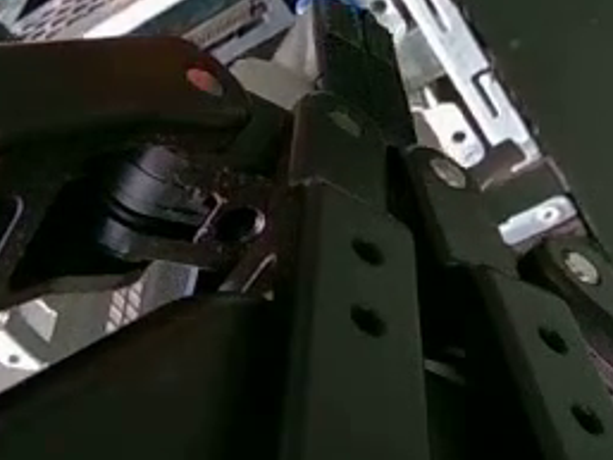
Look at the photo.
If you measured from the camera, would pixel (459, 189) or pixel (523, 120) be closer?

pixel (459, 189)

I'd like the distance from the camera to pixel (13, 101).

9.2 cm

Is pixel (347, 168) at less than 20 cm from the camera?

yes

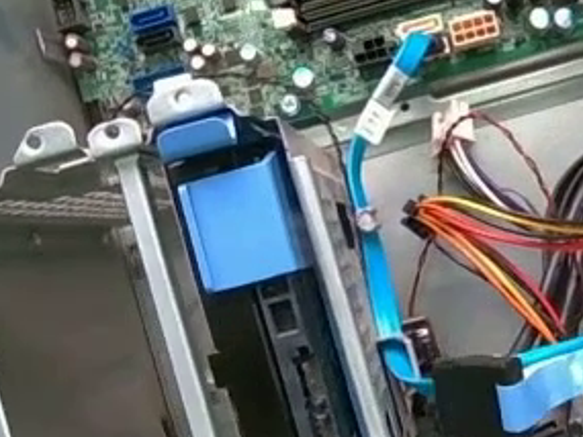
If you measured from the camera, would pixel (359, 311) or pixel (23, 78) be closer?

pixel (359, 311)

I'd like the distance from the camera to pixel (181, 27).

34.1 cm

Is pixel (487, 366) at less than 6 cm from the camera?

no

